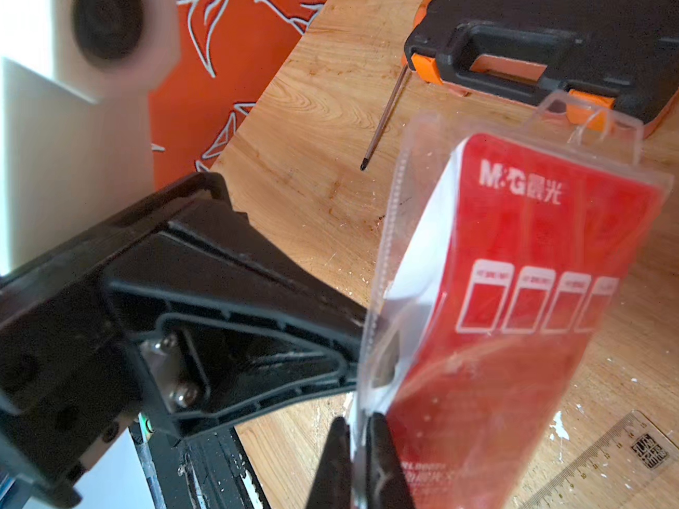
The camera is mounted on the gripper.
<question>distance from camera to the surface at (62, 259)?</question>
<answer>10.9 centimeters</answer>
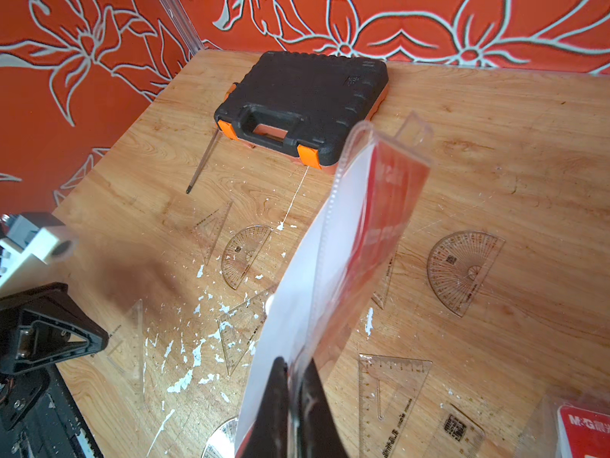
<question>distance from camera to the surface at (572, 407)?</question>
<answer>21.3 centimeters</answer>
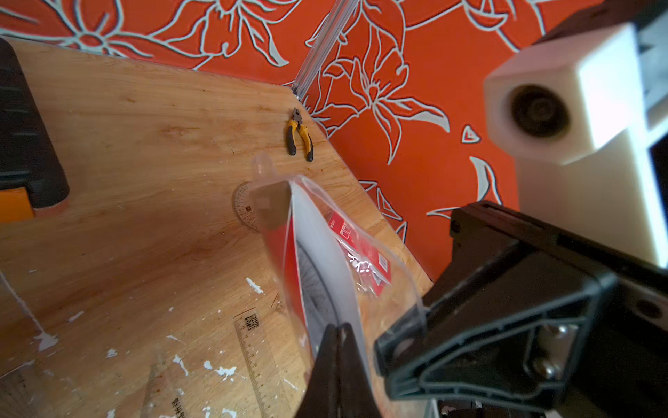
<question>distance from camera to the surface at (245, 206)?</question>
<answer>37.0 centimeters</answer>
